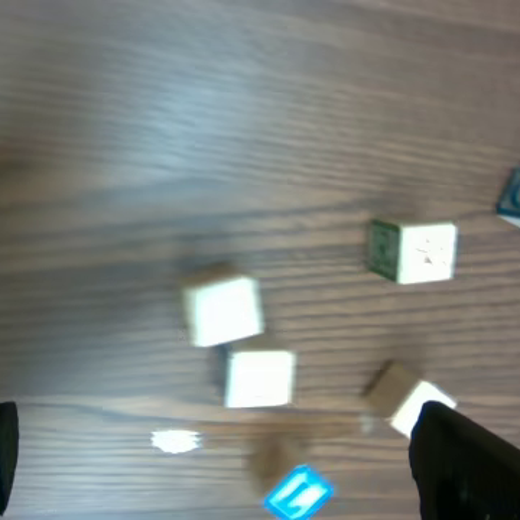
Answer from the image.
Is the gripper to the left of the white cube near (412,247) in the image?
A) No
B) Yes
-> B
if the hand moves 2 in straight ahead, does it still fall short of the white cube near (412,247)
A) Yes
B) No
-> A
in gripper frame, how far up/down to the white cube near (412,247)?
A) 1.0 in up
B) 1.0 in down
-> B
